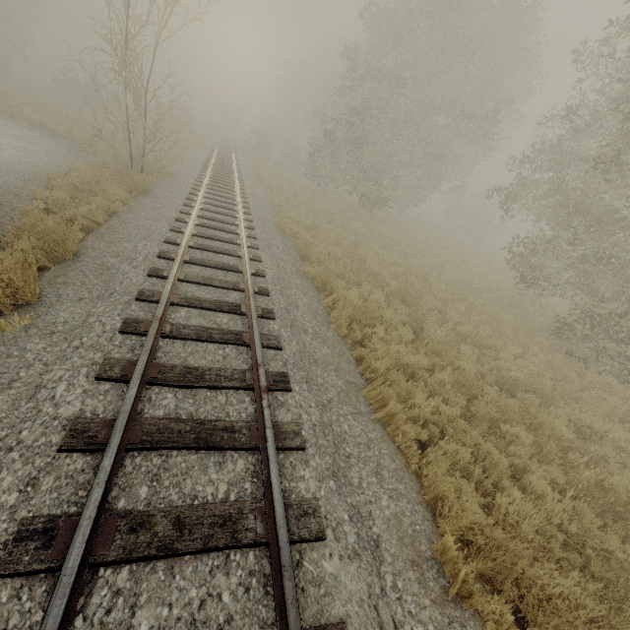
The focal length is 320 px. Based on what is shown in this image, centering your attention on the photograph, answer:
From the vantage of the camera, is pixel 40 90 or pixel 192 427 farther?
pixel 40 90

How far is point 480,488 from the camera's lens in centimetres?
505

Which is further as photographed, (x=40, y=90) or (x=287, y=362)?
(x=40, y=90)

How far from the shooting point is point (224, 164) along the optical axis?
2303 centimetres

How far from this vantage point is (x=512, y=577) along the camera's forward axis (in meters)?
3.85

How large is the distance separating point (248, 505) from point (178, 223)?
8537 millimetres

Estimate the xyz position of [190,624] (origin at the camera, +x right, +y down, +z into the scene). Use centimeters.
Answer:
(-90, 225, 229)

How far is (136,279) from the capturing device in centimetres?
607

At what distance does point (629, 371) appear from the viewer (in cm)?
1028

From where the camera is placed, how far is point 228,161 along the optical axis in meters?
24.9

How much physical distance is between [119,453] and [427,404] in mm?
5242

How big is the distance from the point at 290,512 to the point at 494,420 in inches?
213

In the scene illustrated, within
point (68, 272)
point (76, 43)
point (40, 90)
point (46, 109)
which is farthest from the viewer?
point (76, 43)

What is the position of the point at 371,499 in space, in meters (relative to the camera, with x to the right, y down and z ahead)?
(0.67, 2.19, 3.74)

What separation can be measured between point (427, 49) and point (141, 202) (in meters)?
18.0

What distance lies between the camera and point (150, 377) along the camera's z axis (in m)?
4.04

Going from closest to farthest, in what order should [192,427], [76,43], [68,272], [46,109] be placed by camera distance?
[192,427], [68,272], [46,109], [76,43]

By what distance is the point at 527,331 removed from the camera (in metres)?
11.3

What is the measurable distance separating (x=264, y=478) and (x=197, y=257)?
19.1 ft

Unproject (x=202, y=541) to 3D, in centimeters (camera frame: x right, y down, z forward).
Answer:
(-96, 194, 269)

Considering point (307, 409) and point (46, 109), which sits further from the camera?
point (46, 109)
